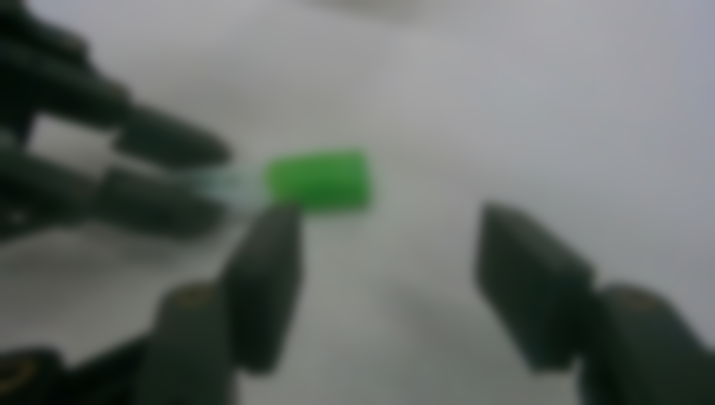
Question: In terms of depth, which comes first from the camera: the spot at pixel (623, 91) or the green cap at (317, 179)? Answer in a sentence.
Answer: Of the spot at pixel (623, 91) and the green cap at (317, 179), the one in front from the camera's view is the green cap at (317, 179).

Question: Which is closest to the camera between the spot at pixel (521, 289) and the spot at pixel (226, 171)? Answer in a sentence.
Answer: In this photo, of the spot at pixel (521, 289) and the spot at pixel (226, 171), the one closer to the camera is the spot at pixel (521, 289).

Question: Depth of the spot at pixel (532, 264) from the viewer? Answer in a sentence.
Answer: The depth of the spot at pixel (532, 264) is 7.4 cm.

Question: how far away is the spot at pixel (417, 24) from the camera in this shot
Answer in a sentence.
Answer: Judging by eye, the spot at pixel (417, 24) is 23.1 cm from the camera.

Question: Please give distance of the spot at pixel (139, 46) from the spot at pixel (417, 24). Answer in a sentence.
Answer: The distance separating the spot at pixel (139, 46) and the spot at pixel (417, 24) is roughly 18.0 cm.

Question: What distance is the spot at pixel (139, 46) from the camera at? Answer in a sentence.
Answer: In this image, the depth of the spot at pixel (139, 46) is roughly 23.7 cm.

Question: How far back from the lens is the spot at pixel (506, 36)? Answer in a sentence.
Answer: The depth of the spot at pixel (506, 36) is 22.0 cm.

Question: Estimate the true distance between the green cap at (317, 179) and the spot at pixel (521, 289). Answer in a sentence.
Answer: The distance of the green cap at (317, 179) from the spot at pixel (521, 289) is about 9.3 cm.

